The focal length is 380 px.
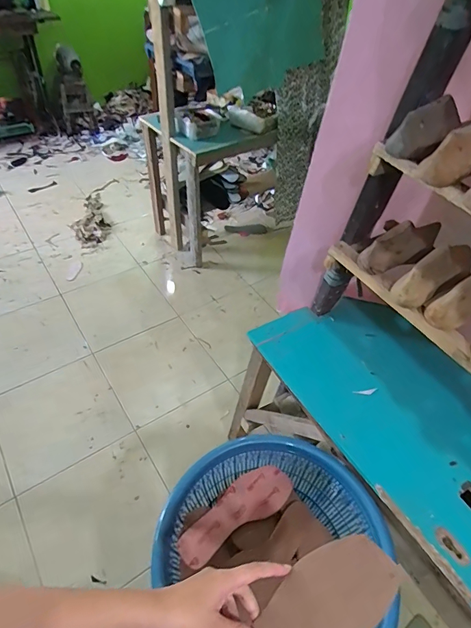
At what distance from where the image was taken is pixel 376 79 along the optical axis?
61.8 centimetres

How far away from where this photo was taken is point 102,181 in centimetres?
235.6

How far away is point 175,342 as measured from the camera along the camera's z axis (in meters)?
1.582

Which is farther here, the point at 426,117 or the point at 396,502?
the point at 396,502

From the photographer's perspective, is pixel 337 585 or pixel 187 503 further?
pixel 187 503

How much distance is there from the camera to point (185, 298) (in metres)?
1.845

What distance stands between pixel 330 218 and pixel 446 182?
327mm

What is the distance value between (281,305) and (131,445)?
0.727 m

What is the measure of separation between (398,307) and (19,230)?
6.618 ft

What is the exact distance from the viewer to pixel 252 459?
30.41 inches

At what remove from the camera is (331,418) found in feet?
2.594

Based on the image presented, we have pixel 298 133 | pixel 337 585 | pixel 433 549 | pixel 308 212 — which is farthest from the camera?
pixel 298 133

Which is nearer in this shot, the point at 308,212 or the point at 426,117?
the point at 426,117

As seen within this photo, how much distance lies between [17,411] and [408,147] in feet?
4.721

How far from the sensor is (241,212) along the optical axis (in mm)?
2206

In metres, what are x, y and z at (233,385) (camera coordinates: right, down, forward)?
(-0.009, 0.271, 1.452)

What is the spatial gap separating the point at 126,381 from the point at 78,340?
294mm

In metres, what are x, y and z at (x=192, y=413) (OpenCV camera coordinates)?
(-0.154, 0.361, 1.390)

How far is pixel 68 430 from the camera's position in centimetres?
133.8

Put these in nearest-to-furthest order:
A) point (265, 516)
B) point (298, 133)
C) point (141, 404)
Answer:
point (265, 516), point (141, 404), point (298, 133)

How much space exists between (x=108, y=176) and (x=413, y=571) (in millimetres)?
2407

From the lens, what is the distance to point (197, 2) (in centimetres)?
114.7

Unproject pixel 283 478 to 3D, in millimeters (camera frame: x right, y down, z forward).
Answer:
(97, 329, 772)
